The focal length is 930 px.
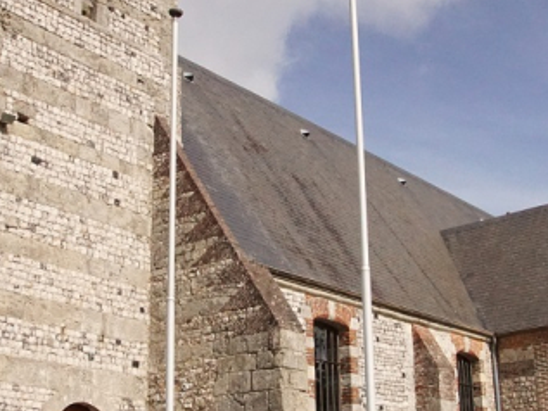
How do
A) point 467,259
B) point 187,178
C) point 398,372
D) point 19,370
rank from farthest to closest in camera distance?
1. point 467,259
2. point 398,372
3. point 187,178
4. point 19,370

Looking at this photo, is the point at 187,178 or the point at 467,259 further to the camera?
the point at 467,259

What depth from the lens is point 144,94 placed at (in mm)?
16501

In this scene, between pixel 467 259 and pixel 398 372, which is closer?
pixel 398 372

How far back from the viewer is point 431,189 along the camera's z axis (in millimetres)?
29653

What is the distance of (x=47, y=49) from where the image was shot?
14.9 meters

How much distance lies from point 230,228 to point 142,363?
2.64m

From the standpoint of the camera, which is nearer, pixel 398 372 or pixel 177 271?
pixel 177 271

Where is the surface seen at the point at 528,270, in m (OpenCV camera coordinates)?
(6.27, 1.60, 23.36)

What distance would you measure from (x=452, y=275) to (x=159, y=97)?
1050 centimetres

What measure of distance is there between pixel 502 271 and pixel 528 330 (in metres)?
2.57

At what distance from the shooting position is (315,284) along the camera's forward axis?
54.2ft

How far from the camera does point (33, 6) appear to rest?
49.1 feet

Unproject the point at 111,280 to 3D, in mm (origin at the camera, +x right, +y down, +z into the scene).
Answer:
(-2583, 1194, 14771)

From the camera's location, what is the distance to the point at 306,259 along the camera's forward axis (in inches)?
677

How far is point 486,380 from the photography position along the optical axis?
21558 mm

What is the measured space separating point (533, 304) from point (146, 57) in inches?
436

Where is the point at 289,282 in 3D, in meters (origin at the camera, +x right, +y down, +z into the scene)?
(0.26, 1.32, 16.07)

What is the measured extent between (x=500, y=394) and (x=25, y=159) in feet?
42.1

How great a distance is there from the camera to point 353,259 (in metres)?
19.1

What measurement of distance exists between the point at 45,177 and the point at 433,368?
9037mm

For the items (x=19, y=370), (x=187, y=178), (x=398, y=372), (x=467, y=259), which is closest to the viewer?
(x=19, y=370)

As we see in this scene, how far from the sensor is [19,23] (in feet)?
48.1
